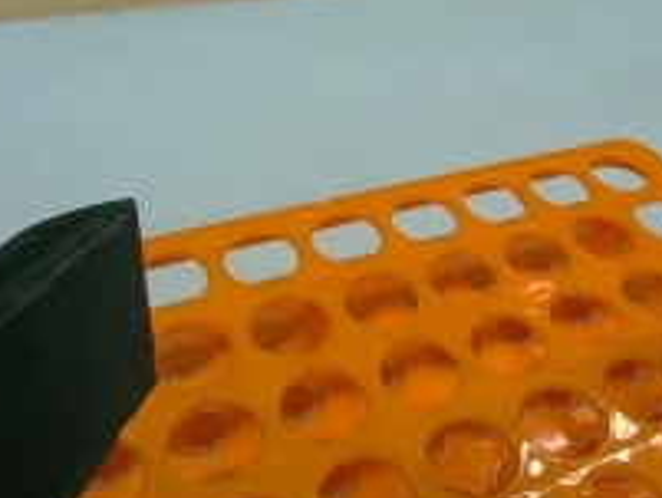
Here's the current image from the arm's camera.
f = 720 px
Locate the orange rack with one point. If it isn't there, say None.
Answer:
(x=459, y=351)
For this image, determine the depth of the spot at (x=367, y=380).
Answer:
6.2 in.
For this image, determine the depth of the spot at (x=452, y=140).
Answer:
11.9 in.
